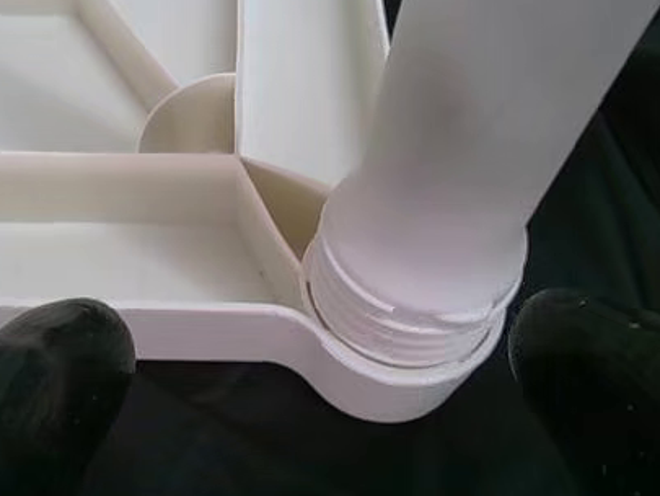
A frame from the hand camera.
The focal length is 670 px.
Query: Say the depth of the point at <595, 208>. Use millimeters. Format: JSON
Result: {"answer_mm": 259}
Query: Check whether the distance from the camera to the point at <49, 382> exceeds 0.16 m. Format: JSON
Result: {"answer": false}
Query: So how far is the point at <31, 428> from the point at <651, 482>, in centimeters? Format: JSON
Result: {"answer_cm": 6.5}
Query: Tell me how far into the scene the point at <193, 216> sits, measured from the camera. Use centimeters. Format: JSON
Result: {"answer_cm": 19.9}
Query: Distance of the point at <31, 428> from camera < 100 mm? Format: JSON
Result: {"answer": true}
